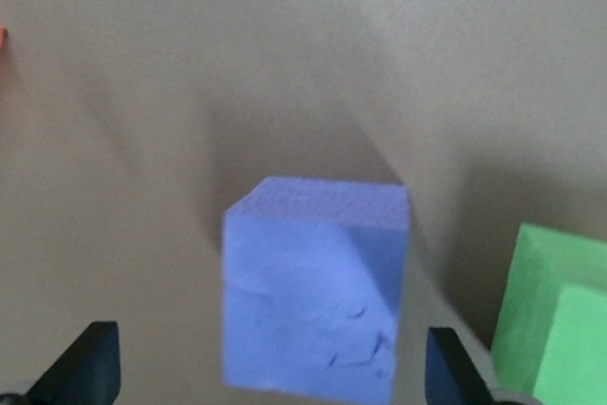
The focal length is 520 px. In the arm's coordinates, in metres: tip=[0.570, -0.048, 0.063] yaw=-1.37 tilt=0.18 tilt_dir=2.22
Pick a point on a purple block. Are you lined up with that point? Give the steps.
Purple block: at (314, 292)
Spot straight below the gripper: (280, 335)
Gap right in the image ~ 0.011 m
Gap up in the image ~ 0.016 m
Image right, in the arm's axes = (cos(yaw), sin(yaw)) = (cos(-1.37), sin(-1.37)) = (0.199, -0.980)
Image up, in the arm's axes = (-sin(yaw), cos(yaw)) = (0.980, 0.199)
Move = gap right * image right + gap up * image up = 0.011 * (0.199, -0.980) + 0.016 * (0.980, 0.199) = (0.018, -0.008) m
New position = tip + move = (0.570, -0.048) + (0.018, -0.008) = (0.588, -0.056) m
Distance to move = sqrt(0.018**2 + (-0.008)**2) = 0.01970 m
Lined up (within 0.02 m)? 0.01970 < 0.02, so yes
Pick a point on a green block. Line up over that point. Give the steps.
Green block: at (606, 344)
Spot straight below the gripper: (280, 335)
Gap right in the image ~ 0.101 m
Gap up in the image ~ 0.004 m
Image right, in the arm's axes = (cos(yaw), sin(yaw)) = (cos(-1.37), sin(-1.37)) = (0.199, -0.980)
Image up, in the arm's axes = (-sin(yaw), cos(yaw)) = (0.980, 0.199)
Move = gap right * image right + gap up * image up = 0.101 * (0.199, -0.980) + 0.004 * (0.980, 0.199) = (0.024, -0.098) m
New position = tip + move = (0.570, -0.048) + (0.024, -0.098) = (0.594, -0.146) m
Distance to move = sqrt(0.024**2 + (-0.098)**2) = 0.101 m
Lined up before moving (within 0.02 m)? 0.101 >= 0.02, so no
